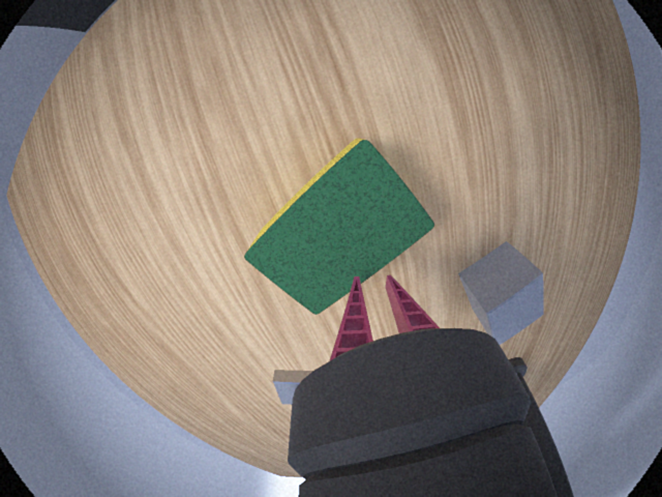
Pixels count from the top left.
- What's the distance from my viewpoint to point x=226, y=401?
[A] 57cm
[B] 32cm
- B
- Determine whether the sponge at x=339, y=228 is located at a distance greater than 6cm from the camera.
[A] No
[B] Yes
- B
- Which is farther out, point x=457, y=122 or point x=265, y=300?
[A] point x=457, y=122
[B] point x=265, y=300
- B
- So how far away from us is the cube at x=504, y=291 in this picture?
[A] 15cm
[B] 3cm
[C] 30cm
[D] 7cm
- A
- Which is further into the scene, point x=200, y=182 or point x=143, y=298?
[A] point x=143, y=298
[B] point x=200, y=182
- A
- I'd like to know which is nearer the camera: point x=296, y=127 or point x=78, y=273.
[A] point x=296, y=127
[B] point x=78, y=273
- A
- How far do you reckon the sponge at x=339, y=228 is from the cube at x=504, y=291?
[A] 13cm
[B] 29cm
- A
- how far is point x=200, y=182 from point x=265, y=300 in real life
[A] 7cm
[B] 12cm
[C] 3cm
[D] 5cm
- B
